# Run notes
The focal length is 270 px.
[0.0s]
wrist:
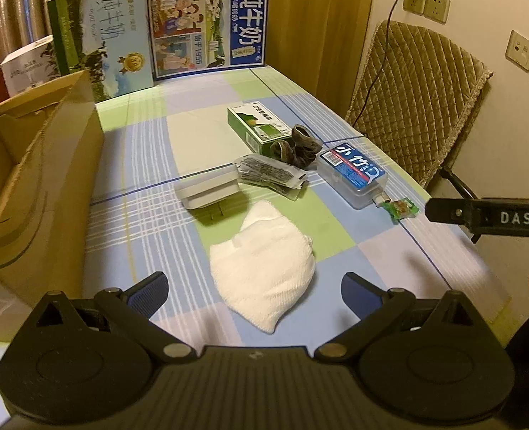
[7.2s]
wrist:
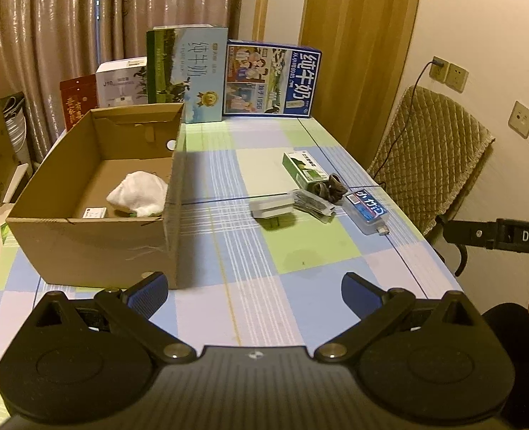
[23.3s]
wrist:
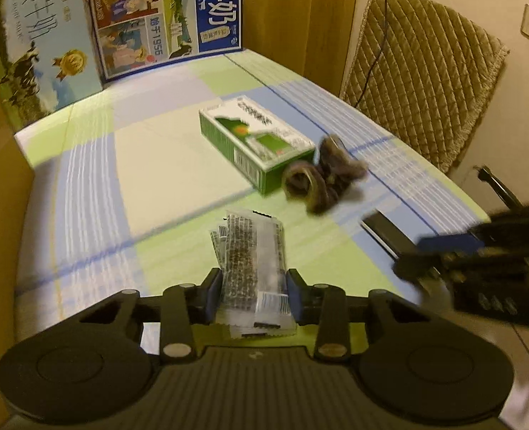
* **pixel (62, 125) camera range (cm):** 29
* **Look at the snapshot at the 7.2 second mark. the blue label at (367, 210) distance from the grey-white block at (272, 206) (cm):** 18
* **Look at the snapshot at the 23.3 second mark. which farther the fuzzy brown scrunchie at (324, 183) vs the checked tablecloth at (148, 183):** checked tablecloth
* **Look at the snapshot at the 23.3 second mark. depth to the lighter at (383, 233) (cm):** 19
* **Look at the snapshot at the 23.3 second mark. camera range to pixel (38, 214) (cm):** 19
